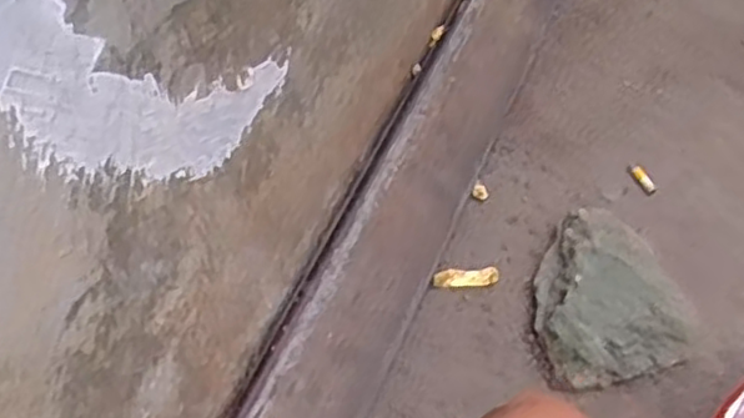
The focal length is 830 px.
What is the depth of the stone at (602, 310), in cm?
65.6
